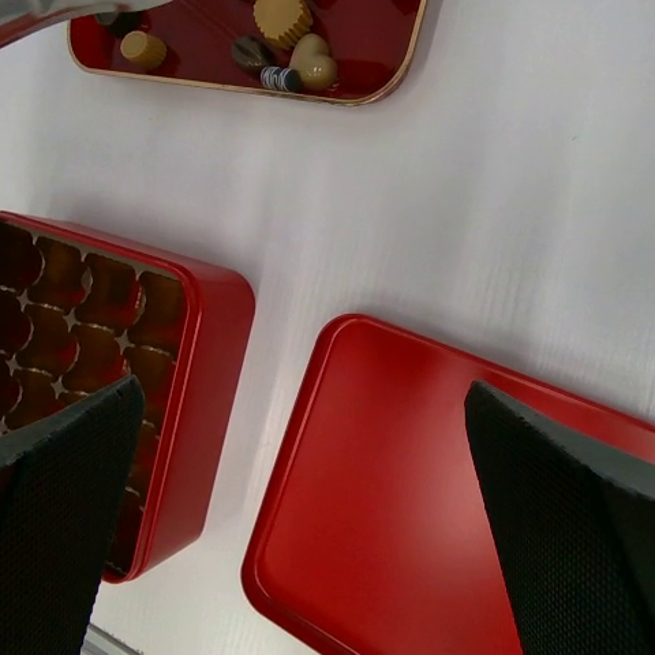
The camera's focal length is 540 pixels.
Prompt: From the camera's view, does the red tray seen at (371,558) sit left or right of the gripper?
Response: Right.

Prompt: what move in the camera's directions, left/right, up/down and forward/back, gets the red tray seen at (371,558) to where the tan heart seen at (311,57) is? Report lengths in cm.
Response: Left by 3.3 cm, up by 27.0 cm, back by 0.8 cm.

